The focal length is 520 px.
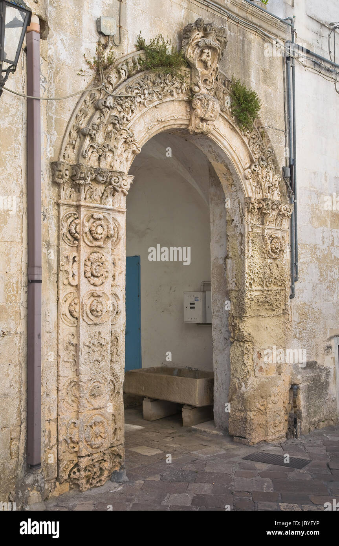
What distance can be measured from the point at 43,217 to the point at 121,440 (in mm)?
2106

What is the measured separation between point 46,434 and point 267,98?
4.70 m

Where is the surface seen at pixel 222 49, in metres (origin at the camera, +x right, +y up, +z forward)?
(0.57, 2.42, 5.59)

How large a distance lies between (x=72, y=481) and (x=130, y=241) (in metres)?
5.00

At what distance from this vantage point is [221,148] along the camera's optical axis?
19.1ft

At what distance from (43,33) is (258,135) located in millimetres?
2854

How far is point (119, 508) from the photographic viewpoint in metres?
4.04

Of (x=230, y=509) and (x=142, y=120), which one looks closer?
(x=230, y=509)

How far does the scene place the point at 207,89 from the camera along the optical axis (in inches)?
218

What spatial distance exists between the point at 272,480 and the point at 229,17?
5035mm

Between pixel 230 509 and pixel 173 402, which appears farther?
pixel 173 402

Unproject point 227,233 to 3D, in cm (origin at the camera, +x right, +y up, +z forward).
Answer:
(70, 48, 625)

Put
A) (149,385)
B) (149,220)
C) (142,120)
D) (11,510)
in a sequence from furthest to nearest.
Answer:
1. (149,220)
2. (149,385)
3. (142,120)
4. (11,510)

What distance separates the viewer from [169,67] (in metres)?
5.18

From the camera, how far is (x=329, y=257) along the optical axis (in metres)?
7.22

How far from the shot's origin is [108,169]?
4.58 meters

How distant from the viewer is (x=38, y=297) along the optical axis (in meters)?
4.03

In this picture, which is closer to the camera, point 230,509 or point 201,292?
point 230,509

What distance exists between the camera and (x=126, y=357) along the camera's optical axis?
28.3ft

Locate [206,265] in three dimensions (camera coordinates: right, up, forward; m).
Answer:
(0.54, 0.11, 7.65)

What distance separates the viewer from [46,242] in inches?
167

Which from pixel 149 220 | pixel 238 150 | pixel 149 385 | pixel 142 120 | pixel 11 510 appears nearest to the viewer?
pixel 11 510

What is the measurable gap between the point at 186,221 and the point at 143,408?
2839mm
